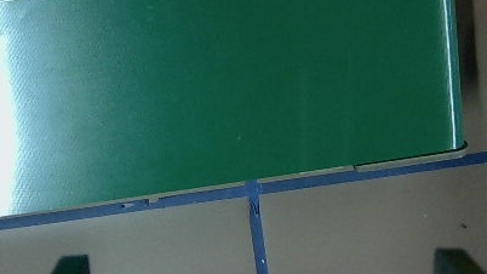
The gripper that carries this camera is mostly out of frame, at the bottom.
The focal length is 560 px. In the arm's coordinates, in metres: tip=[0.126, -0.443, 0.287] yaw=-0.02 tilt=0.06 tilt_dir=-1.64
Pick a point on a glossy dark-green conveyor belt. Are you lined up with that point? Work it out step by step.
Glossy dark-green conveyor belt: pixel (275, 67)
Going straight down, the gripper lands at: (236, 90)
Gap right in the image ~ 0.026 m
Gap up in the image ~ 0.016 m
Image right, in the arm's axes = (cos(yaw), sin(yaw)) = (cos(-0.02), sin(-0.02)) = (1.000, -0.020)
Image up, in the arm's axes = (-sin(yaw), cos(yaw)) = (0.020, 1.000)
Move = gap right * image right + gap up * image up = 0.026 * (1.000, -0.020) + 0.016 * (0.020, 1.000) = (0.026, 0.015) m
Goal = tip + move = (0.126, -0.443) + (0.026, 0.015) = (0.152, -0.428) m
Length of the move = sqrt(0.026**2 + 0.015**2) = 0.030 m
Lined up (within 0.02 m)? 0.030 >= 0.02, so no
